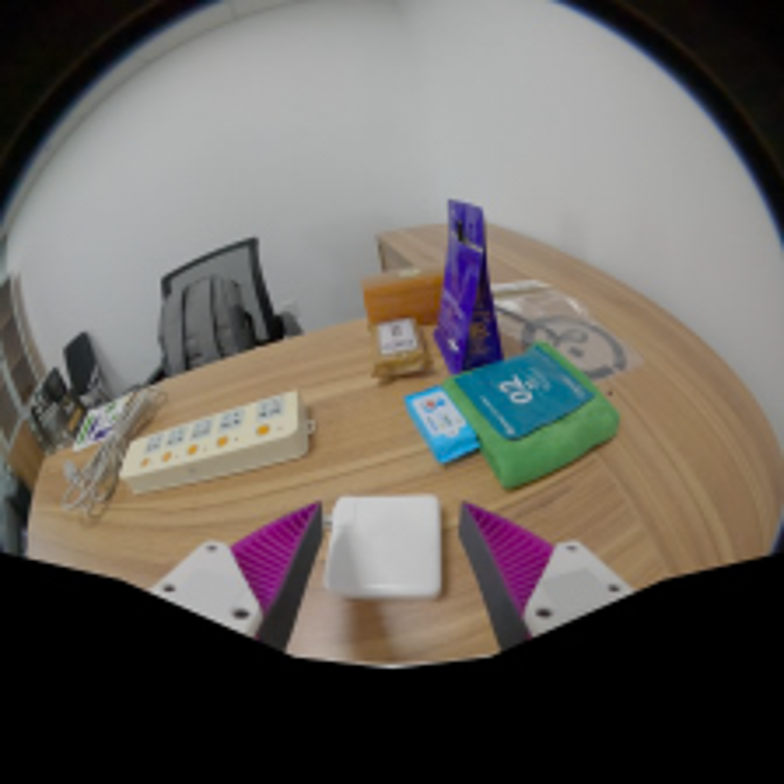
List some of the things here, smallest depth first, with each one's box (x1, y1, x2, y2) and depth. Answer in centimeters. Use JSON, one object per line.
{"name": "white power strip", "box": [326, 494, 441, 598], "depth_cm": 18.8}
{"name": "green towel", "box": [444, 343, 620, 490], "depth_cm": 23.0}
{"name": "blue packet", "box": [406, 385, 480, 462], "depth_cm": 26.5}
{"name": "blue packet", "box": [455, 346, 595, 441], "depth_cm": 27.6}
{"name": "white power strip", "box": [119, 392, 315, 494], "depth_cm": 28.7}
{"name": "purple bag", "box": [434, 200, 504, 374], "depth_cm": 32.1}
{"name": "brown snack package", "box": [371, 318, 430, 382], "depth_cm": 36.5}
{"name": "clear plastic bag", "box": [494, 280, 640, 382], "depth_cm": 44.3}
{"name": "black backpack", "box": [158, 276, 256, 374], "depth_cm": 78.5}
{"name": "black office chair", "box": [147, 238, 301, 382], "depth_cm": 88.0}

